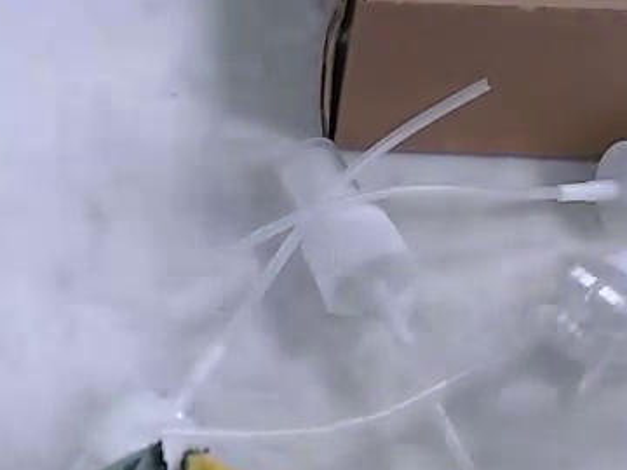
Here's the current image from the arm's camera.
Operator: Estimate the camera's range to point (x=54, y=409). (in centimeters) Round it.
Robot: 16 centimeters
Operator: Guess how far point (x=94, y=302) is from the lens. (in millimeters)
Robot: 173 millimeters
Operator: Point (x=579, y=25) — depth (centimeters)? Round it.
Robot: 18 centimeters
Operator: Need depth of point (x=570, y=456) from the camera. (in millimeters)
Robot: 173 millimeters
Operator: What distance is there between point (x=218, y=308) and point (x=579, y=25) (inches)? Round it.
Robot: 4 inches
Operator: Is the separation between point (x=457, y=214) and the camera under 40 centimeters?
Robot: Yep
